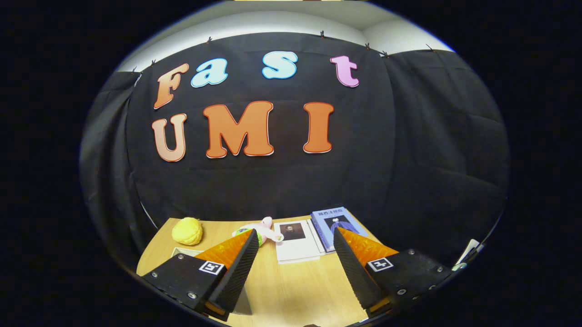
range point (304, 211) to the white book @ (296, 243)	14 inches
camera depth of the white book @ (296, 243)	21 inches
the yellow bumpy ball @ (188, 231) → the blue book @ (331, 222) length	26 inches
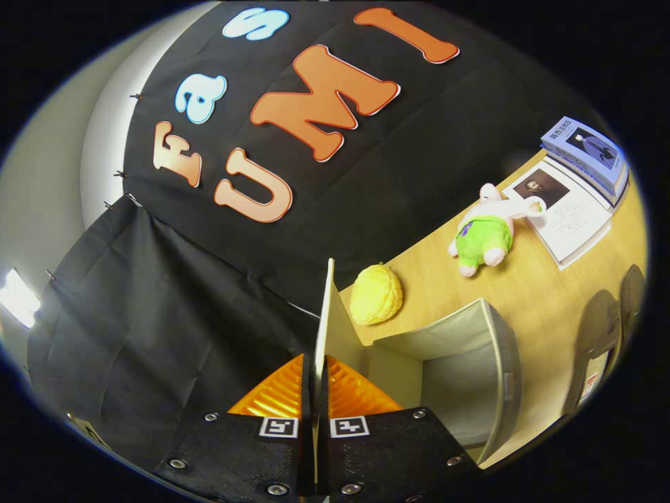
range the yellow ball @ (376, 295) to the plush toy @ (486, 236)	13 inches
camera depth of the storage box @ (477, 363)	11 inches
point (266, 243) → the storage box @ (477, 363) length	36 inches
